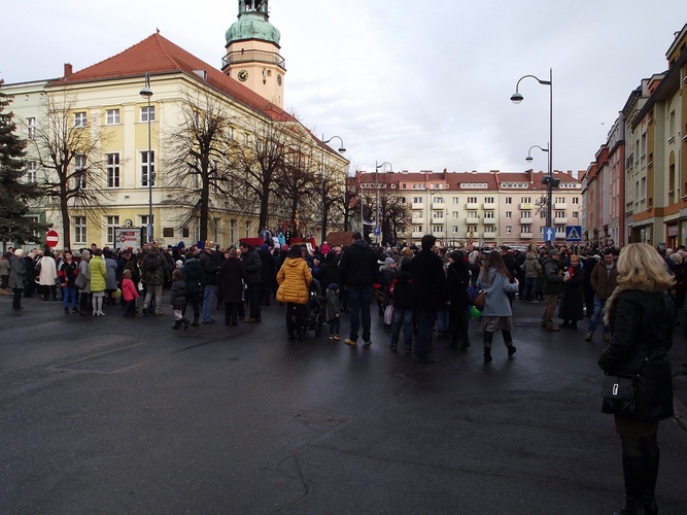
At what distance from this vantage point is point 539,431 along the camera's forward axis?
237 inches

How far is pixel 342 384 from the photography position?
789 centimetres

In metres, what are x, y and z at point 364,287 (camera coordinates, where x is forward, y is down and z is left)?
(11.11, 0.58, -0.39)

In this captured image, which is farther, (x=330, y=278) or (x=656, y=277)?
(x=330, y=278)

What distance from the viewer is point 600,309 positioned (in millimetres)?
12569

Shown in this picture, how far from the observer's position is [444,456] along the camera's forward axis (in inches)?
203

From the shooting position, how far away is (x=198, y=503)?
4.08m

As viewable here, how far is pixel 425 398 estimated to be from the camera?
7.29m

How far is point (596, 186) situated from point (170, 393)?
70.2 metres

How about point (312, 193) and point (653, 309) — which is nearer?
point (653, 309)

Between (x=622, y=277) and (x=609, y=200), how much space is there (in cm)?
5695

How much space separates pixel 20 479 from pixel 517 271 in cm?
2042

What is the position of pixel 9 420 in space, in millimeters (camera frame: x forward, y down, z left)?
(6120, 1732, 3541)

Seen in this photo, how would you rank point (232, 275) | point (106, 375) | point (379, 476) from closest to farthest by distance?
point (379, 476), point (106, 375), point (232, 275)

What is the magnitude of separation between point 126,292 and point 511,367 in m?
10.5

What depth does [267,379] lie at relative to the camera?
8.15m

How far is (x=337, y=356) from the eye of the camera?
391 inches

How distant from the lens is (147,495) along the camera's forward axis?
4.20m

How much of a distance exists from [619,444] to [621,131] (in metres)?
48.5

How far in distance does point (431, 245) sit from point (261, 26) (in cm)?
6424

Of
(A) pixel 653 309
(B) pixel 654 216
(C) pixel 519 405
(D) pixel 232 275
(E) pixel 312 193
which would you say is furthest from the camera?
(E) pixel 312 193

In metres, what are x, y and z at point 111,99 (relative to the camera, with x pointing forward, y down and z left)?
(47.40, -12.93, 18.96)

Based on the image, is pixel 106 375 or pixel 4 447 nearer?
pixel 4 447
